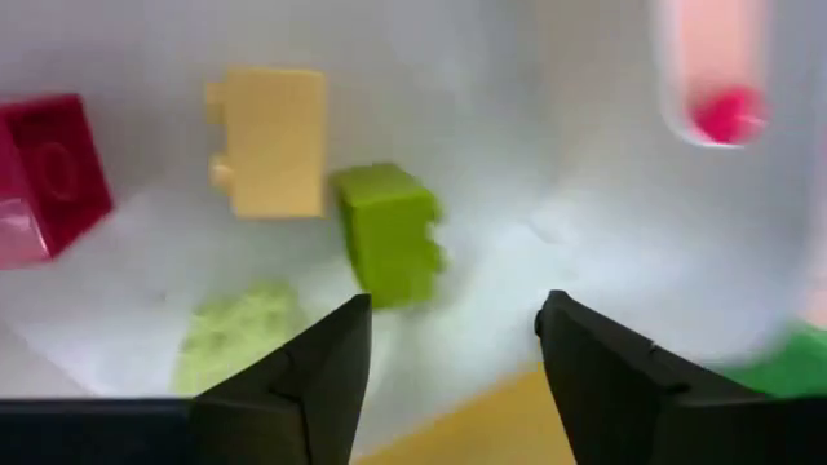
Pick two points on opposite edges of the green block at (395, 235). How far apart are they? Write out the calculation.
True size: about 4.3 cm
Endpoints: (379, 163), (410, 303)
Size in pixels = sqrt((410 - 379)^2 + (303 - 163)^2) = 143 px
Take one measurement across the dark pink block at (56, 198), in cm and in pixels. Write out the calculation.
True size: about 3.8 cm
Endpoints: (56, 96), (56, 256)
Size in pixels = 256 - 96 = 160 px
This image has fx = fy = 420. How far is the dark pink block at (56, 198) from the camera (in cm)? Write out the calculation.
Depth = focal length * true size / size in pixels = 420 * 3.8 / 160 = 10.0 cm
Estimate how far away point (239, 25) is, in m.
0.107
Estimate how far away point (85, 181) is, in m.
0.105
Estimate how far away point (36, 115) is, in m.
0.091
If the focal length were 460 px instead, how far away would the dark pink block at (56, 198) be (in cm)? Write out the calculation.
Depth = focal length * true size / size in pixels = 460 * 3.8 / 160 = 10.9 cm
